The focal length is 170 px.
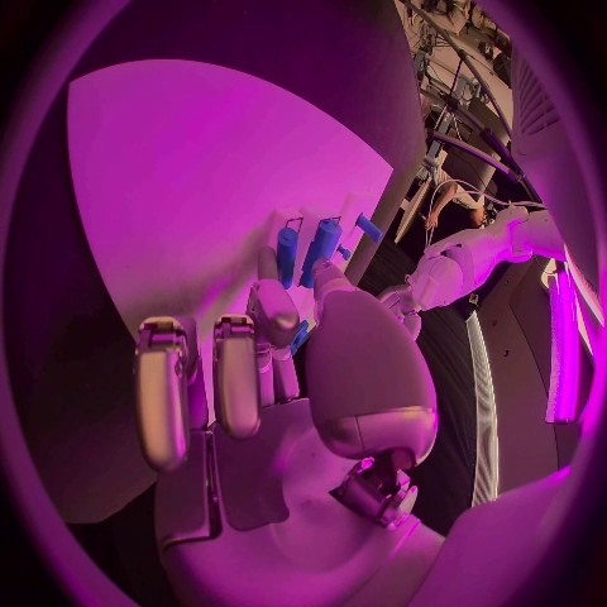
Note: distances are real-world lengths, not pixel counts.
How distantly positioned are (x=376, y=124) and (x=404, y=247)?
232.1 cm

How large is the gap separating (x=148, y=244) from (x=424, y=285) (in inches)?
16.98

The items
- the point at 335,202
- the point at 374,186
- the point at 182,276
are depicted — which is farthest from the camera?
the point at 374,186

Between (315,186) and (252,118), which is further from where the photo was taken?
(315,186)

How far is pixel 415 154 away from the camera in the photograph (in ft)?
1.108

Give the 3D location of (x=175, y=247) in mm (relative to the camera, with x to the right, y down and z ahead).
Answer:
(-67, -24, 75)

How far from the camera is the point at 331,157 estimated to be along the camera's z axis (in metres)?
0.130

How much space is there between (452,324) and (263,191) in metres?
2.531

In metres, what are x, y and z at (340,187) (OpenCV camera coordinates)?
(0.046, -0.102, 0.169)

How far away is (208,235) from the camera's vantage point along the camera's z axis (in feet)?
0.292

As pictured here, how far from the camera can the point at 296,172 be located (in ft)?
0.370

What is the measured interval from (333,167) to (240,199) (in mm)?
97

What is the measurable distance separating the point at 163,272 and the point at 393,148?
33.8cm

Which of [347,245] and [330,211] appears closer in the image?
[330,211]

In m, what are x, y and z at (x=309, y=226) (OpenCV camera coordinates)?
(0.009, -0.052, 0.140)

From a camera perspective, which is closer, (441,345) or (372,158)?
(372,158)

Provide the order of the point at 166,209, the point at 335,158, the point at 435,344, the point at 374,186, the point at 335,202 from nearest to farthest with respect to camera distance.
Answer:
the point at 166,209
the point at 335,158
the point at 335,202
the point at 374,186
the point at 435,344

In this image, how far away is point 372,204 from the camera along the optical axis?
0.895 feet

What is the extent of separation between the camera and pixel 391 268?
1737 mm

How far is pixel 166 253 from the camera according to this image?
7.3 cm

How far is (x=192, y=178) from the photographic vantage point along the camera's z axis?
64mm

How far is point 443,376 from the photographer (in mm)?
1177

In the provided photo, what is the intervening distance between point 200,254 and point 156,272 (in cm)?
2.8
